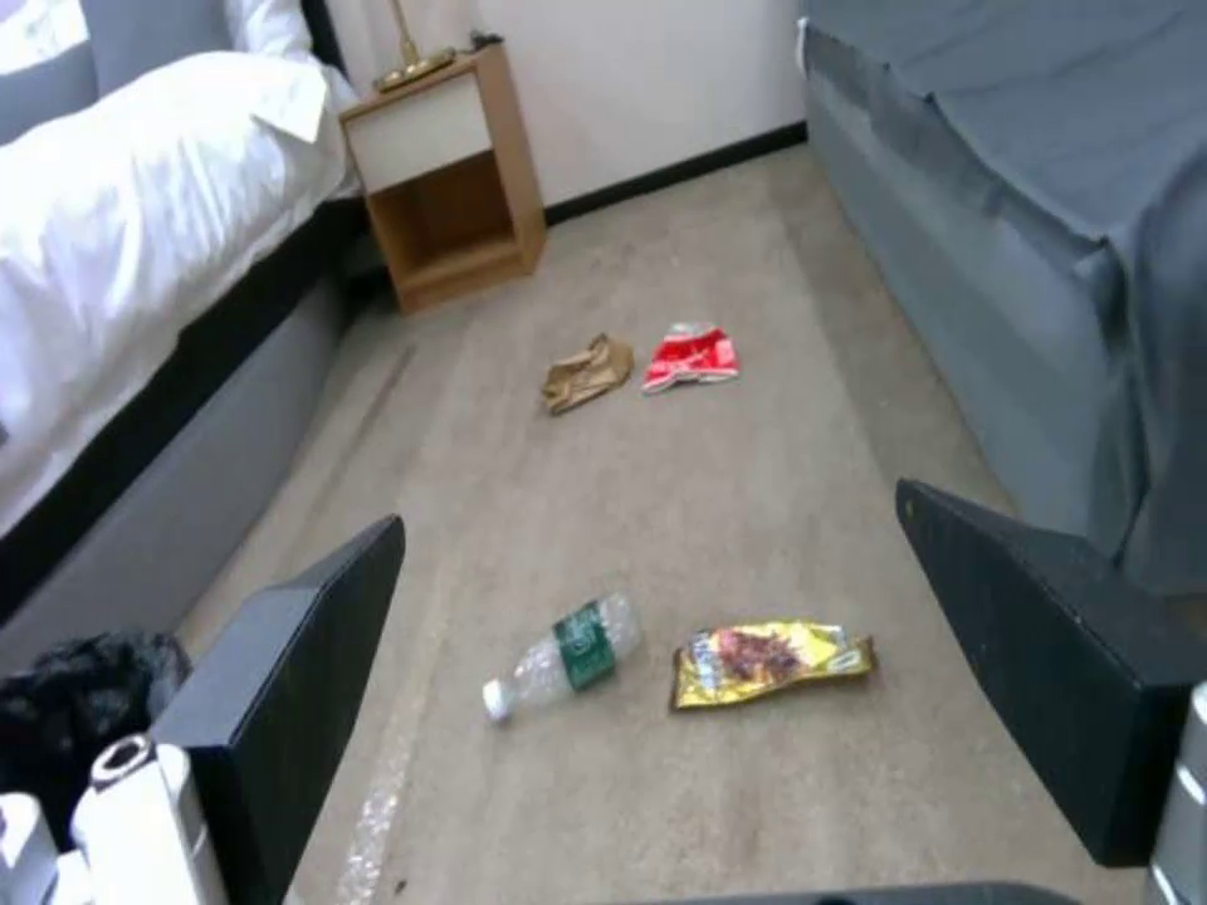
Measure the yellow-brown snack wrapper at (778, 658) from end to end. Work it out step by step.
Physical size ≈ 19.8 cm
Endpoints: (675, 673), (871, 645)
Apparent size = √((871 − 675)² + (673 − 645)²) = 198 px
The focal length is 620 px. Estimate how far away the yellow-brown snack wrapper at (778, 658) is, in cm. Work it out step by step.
Depth = focal length × physical size / apparent size = 620 × 19.8 / 198 = 62.0 cm
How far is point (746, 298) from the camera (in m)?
1.245
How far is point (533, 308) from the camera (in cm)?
155.3
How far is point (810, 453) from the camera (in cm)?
86.6
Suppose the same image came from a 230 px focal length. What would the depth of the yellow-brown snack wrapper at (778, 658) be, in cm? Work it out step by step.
Depth = focal length × physical size / apparent size = 230 × 19.8 / 198 = 23.0 cm
